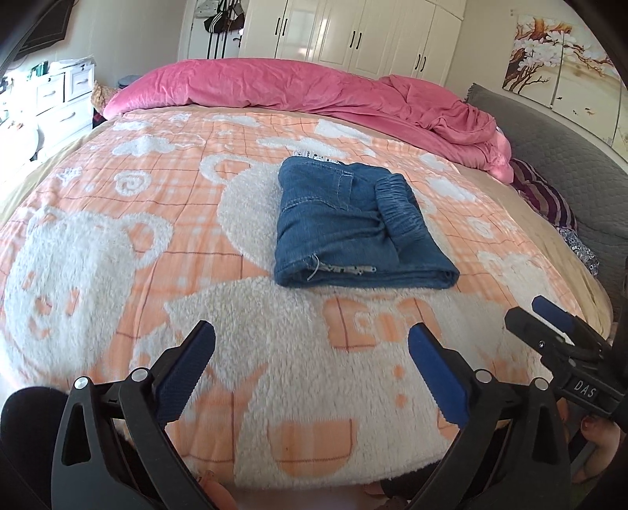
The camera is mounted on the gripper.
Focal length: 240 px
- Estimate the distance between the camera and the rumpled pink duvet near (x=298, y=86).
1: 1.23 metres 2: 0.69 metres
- 2
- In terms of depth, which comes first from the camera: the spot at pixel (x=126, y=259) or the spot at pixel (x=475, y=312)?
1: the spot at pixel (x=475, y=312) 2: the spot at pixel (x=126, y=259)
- 2
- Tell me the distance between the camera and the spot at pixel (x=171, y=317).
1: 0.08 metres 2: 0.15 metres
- 2
